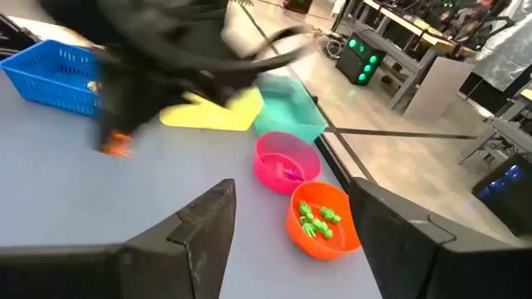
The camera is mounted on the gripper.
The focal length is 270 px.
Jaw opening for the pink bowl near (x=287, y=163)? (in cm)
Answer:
~11.3 cm
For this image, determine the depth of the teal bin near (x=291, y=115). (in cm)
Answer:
~63.3 cm
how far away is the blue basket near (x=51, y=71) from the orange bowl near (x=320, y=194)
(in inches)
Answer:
~19.8 in
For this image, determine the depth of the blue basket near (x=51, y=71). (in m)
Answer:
~0.460 m
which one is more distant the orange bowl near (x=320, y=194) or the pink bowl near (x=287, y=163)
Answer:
The pink bowl
